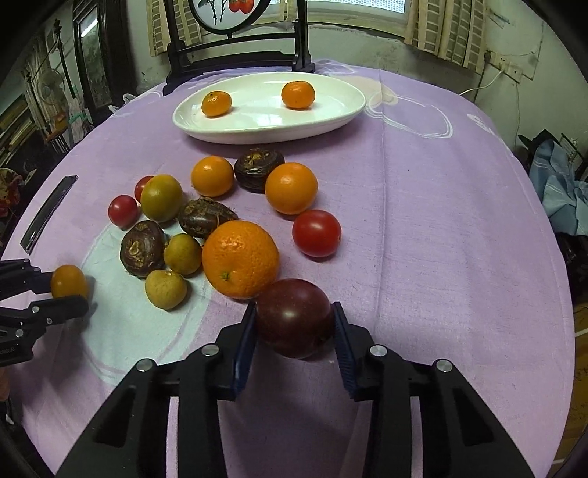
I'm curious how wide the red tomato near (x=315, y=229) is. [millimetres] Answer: 30 mm
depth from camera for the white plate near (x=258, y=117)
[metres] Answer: 0.251 m
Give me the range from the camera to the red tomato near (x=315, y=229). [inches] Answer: 5.2 in
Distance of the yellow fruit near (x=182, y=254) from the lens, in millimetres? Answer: 126 mm
